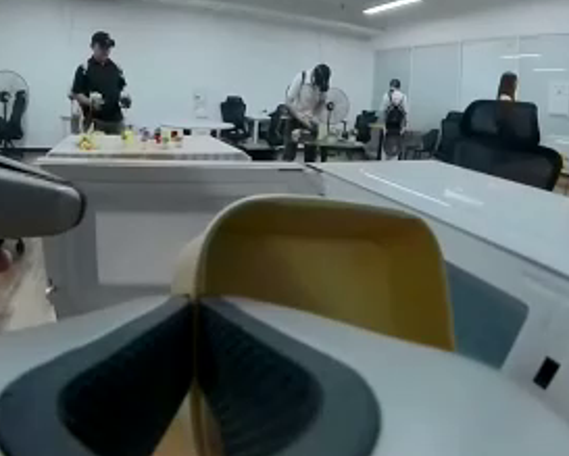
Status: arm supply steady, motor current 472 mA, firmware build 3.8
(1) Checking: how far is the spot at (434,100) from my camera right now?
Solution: It's roughly 4.89m from the lens.
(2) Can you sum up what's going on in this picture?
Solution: A gripper holds a yellow, bin-like object in front of white tables, with several people and some black chairs in the bright room behind.
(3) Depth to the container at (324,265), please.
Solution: That's 0.18m.
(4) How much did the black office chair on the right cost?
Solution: Can't tell from the photo.
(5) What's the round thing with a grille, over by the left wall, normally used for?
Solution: Blowing air to cool people.
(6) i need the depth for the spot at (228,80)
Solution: It's about 4.77m away.
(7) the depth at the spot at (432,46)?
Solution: Looks like 4.69m.
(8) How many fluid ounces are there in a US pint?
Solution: There are 16 US fluid ounces in a US pint.
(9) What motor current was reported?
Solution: 472 mA
